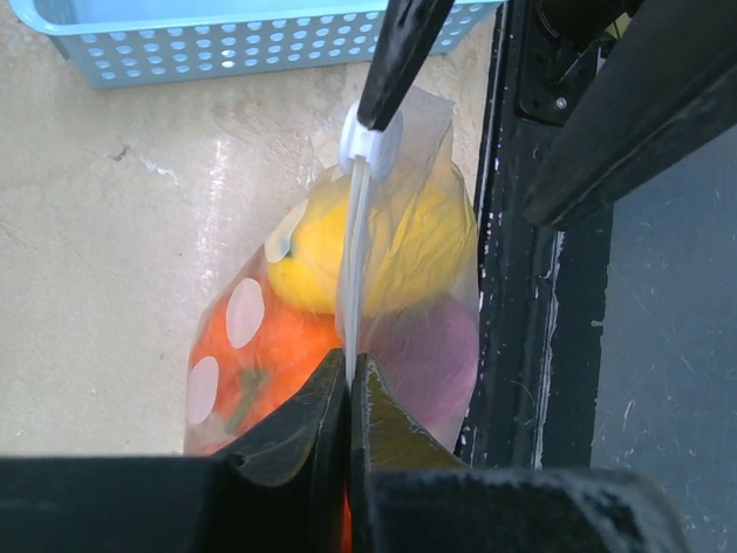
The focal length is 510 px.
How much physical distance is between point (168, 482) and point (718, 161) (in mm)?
557

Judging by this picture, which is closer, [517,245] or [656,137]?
[656,137]

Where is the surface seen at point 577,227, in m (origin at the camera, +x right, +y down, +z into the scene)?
(0.171, -0.040, 0.411)

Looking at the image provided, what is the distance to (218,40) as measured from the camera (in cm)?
30.1

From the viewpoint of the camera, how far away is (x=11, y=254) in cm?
31.3

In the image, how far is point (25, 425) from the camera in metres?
0.305

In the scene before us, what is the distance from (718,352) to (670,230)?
0.380ft

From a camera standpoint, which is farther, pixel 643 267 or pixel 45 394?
pixel 643 267

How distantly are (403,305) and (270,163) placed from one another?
0.226 meters

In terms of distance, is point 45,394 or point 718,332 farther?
point 718,332

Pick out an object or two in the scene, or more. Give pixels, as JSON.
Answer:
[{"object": "zip-top bag", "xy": [227, 346]}]

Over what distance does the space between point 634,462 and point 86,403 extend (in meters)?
0.407

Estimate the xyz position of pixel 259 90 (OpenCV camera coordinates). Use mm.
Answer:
(-78, -133, 364)

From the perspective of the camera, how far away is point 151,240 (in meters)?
0.335

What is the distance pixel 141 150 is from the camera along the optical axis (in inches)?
13.35

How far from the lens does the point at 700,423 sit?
1.386 feet

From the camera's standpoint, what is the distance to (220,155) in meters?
0.352

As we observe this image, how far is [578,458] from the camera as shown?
390 mm
